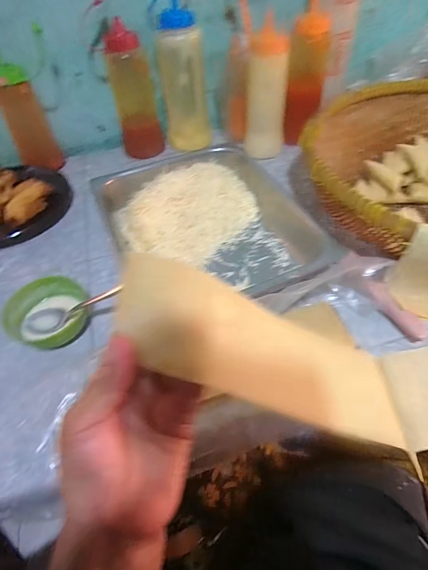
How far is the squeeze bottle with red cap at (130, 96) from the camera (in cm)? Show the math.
Opposite edges: (115, 16), (148, 158)
True size ≈ 27.8 cm
Size in pixels = sqrt((148 - 115)^2 + (158 - 16)^2) = 146 px
Focal length ≈ 340 px
Distance = focal length * true size / size in pixels = 340 * 27.8 / 146 = 64.7 cm
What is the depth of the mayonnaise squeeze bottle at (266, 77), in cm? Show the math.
Opposite edges: (271, 14), (261, 159)
True size ≈ 26.4 cm
Size in pixels = sqrt((271 - 261)^2 + (159 - 14)^2) = 145 px
Distance = focal length * true size / size in pixels = 340 * 26.4 / 145 = 61.9 cm
